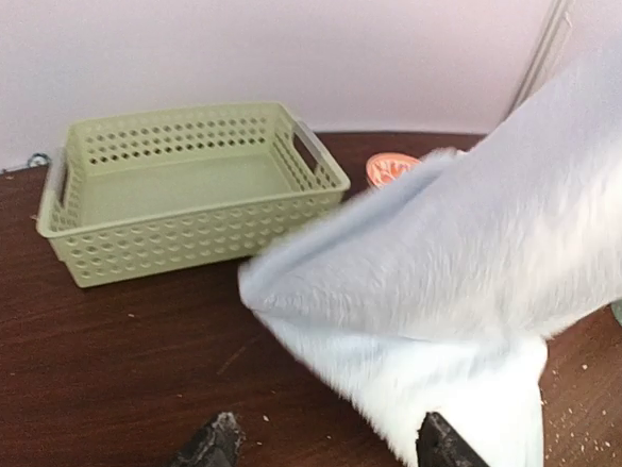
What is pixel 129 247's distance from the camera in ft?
0.94

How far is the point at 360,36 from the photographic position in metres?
0.53

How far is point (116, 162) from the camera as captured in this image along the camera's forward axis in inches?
16.54

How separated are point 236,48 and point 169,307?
0.38 meters

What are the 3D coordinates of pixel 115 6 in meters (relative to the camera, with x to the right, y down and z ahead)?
(-0.257, -0.298, 0.359)

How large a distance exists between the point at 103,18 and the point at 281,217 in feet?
1.20

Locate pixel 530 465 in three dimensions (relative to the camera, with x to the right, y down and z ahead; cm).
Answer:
(19.9, 21.0, 23.6)

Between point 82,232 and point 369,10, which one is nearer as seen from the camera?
point 82,232

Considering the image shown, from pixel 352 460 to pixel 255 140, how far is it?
414mm

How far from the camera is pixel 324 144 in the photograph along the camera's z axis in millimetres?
570

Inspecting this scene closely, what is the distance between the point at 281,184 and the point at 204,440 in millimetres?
406

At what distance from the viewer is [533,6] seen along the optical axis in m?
0.58

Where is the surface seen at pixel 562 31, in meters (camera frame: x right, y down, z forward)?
(0.582, -0.480, 0.602)

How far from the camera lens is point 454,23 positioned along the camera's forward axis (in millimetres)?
564

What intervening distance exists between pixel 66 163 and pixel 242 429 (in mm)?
326

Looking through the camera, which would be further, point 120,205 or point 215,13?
point 215,13

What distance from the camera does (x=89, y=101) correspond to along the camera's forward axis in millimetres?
432

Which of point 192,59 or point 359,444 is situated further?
point 192,59

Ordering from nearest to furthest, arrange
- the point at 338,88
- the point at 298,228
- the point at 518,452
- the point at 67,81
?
the point at 518,452
the point at 298,228
the point at 67,81
the point at 338,88

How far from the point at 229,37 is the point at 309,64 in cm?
14.1

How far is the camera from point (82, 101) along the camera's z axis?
0.42m

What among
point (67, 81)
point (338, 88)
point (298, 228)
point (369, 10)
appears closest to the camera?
point (298, 228)

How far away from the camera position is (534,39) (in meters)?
0.65
